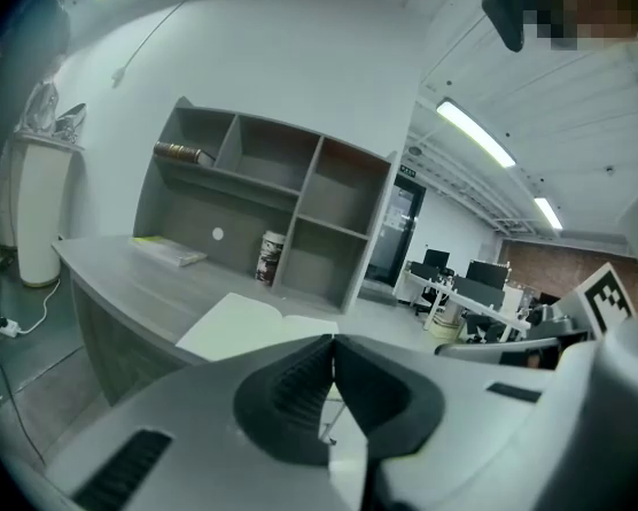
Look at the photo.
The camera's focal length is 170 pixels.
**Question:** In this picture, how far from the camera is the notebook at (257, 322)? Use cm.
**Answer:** approx. 34.4 cm

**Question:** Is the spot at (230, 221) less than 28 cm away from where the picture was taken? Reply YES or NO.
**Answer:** NO

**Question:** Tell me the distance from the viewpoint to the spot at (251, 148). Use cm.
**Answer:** approx. 59.6 cm

